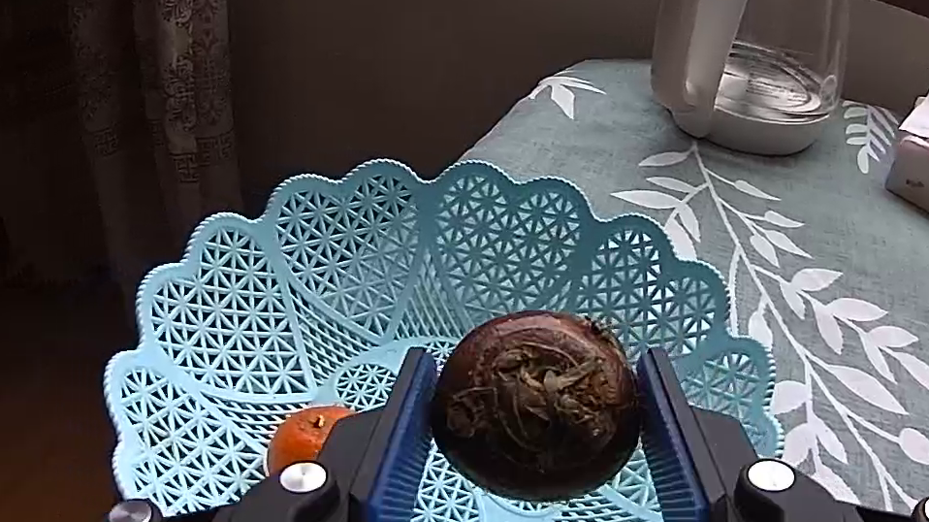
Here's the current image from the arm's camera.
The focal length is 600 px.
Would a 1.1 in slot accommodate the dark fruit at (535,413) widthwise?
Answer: nope
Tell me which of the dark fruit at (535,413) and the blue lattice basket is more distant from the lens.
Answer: the blue lattice basket
